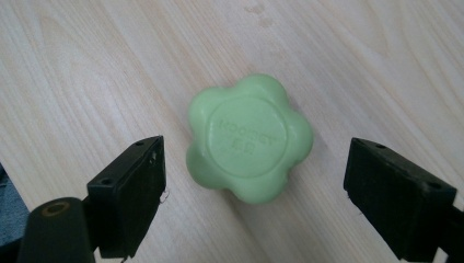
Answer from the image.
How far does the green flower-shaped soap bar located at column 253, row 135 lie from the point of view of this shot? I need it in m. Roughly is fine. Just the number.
0.11

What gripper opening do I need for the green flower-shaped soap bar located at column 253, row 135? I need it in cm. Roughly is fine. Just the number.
6

